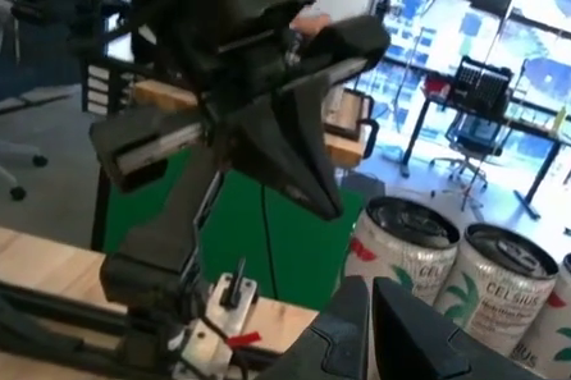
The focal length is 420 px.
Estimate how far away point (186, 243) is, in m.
0.385
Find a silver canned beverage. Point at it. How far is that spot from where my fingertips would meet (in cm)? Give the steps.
Where the fingertips would meet: at (378, 296), depth: about 10.9 cm
Silver canned beverage: at (498, 285), depth: about 21.1 cm
Forward = object depth - fingertip depth = 21.1 - 10.9 = 10.2 cm
Right of the fingertips: about 7.1 cm
Down from the fingertips: about 1.2 cm
Distance = sqrt(forward^2 + right^2 + down^2) = sqrt(10.2^2 + 7.1^2 + 1.2^2) = 12.5 cm
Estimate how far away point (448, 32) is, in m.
3.686
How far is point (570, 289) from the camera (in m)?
0.221
